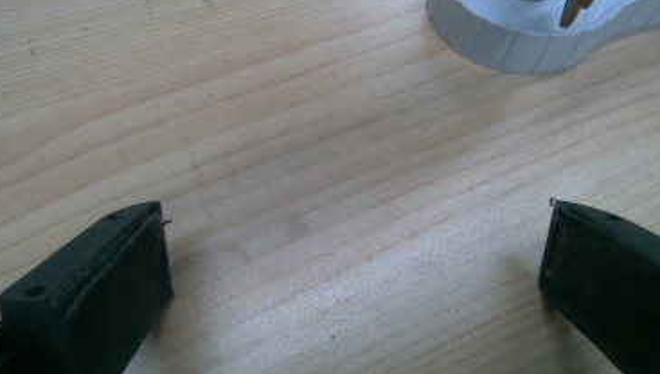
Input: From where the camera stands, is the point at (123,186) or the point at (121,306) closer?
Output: the point at (121,306)
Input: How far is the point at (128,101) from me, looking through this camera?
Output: 12.1 cm
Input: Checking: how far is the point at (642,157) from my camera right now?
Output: 11.7 cm
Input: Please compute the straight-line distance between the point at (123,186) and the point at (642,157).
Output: 14.9 cm
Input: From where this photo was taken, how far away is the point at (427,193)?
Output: 10.9 cm
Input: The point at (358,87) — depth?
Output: 12.6 cm
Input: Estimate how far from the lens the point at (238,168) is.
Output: 11.1 cm
